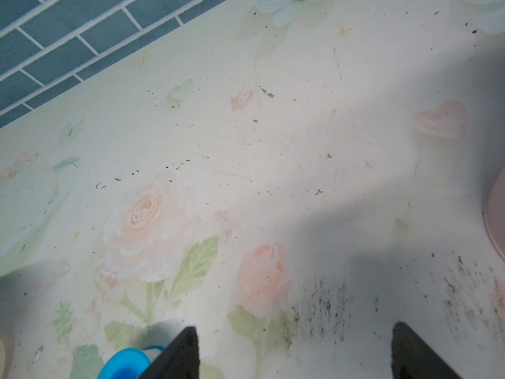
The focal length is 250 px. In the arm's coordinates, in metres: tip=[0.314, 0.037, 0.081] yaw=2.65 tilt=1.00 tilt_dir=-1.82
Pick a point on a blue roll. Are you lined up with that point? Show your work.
Blue roll: pixel (120, 376)
Where the gripper would land if lowered straight down: (329, 334)
Error right in the image ≈ -0.142 m
Error up in the image ≈ -0.026 m
Image right, in the arm's axes = (cos(yaw), sin(yaw)) = (cos(2.65), sin(2.65)) = (-0.882, 0.472)
Image up, in the arm's axes = (-sin(yaw), cos(yaw)) = (-0.472, -0.882)
Move = error right × image right + error up × image up = -0.142 × (-0.882, 0.472) + (-0.026) × (-0.472, -0.882) = (0.138, -0.044) m
Target = tip + move = (0.314, 0.037) + (0.138, -0.044) = (0.452, -0.007) m
Length of the move = √(0.138² + (-0.044)²) = 0.145 m
Lined up (within 0.02 m)? 0.145 ≥ 0.02, so no
